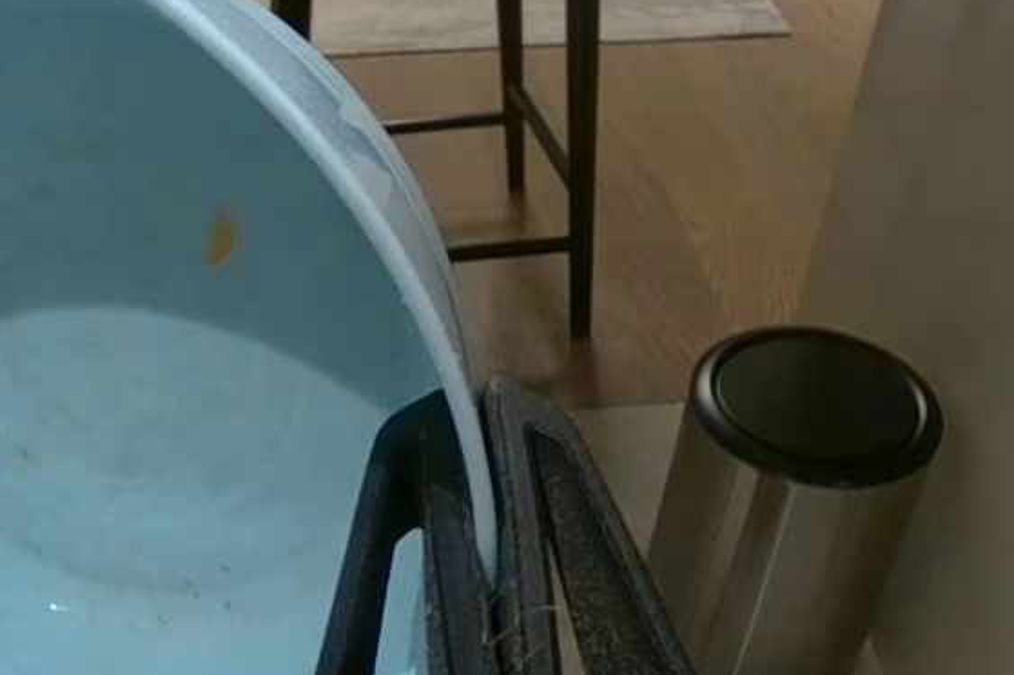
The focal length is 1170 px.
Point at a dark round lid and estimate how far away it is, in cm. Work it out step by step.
Position in the image: (815, 407)
Endpoints: (698, 370), (937, 444)
Size in pixels = sqrt((937 - 698)^2 + (444 - 370)^2) = 250 px
True size ≈ 20.2 cm
Depth = focal length * true size / size in pixels = 1170 * 20.2 / 250 = 94.5 cm
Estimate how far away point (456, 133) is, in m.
1.995
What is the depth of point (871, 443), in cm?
93.9
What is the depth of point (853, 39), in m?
2.216
